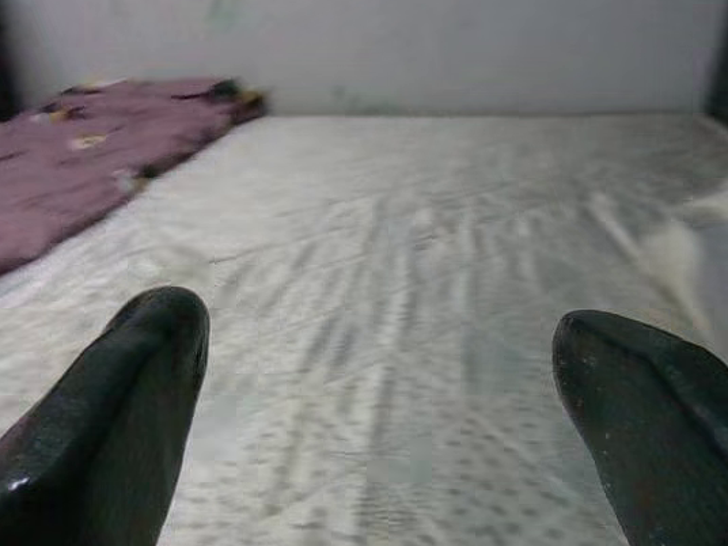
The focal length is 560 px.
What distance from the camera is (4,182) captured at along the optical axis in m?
0.99

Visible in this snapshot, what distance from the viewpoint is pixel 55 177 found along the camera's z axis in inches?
39.26

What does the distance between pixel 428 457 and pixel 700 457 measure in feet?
1.21

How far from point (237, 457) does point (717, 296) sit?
426mm

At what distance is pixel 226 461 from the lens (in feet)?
1.36

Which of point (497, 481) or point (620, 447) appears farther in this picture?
point (497, 481)

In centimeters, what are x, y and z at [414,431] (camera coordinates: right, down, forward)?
(4.1, 12.6, 43.9)

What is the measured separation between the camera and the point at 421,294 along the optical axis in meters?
0.63

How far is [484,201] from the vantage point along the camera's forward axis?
0.87 meters

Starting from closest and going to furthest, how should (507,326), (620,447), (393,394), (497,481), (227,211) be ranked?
(620,447)
(497,481)
(393,394)
(507,326)
(227,211)

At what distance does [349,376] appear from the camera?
1.641 feet

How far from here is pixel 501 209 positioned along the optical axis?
0.84 metres

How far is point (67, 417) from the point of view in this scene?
0.06 meters

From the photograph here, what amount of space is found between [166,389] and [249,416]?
1.308 feet

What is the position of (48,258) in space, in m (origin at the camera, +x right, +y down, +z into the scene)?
(-0.442, -0.020, 0.759)

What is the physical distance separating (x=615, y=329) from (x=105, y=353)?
3.01 inches

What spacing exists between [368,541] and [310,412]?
0.13 metres

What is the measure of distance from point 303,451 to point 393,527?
0.10 meters

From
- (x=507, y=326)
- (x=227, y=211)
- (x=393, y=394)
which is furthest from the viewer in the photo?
(x=227, y=211)

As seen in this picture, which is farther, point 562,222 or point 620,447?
point 562,222

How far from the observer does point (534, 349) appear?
0.53 meters

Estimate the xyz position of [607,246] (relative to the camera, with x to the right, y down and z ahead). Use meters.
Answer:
(0.315, -0.034, 0.721)

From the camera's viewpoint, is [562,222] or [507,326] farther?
[562,222]
